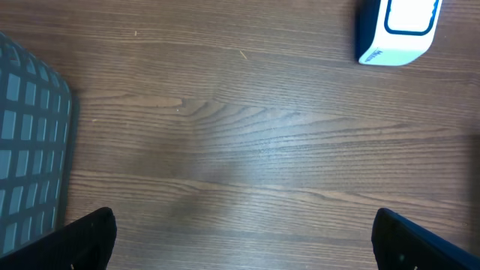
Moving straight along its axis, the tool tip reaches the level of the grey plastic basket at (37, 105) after 188 millimeters.
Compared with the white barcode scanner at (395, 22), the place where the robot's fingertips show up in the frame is lower.
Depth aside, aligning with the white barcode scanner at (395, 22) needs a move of 221 millimeters right and 67 millimeters up.
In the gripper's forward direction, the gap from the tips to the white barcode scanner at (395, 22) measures 311 millimeters.
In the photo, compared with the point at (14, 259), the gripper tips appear higher.
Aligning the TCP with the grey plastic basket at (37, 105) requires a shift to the left.
